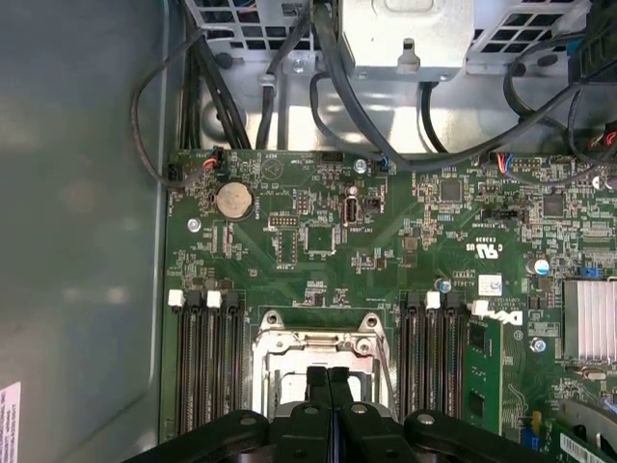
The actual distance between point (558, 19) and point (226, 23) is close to 17.2 cm.
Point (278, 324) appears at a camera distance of 21.4 cm.
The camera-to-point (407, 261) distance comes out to 21.5 cm.
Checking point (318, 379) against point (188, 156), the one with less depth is point (318, 379).
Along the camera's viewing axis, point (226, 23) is 20.3 cm out.
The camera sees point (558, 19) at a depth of 19.3 cm.
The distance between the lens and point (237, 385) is 21.2 cm.
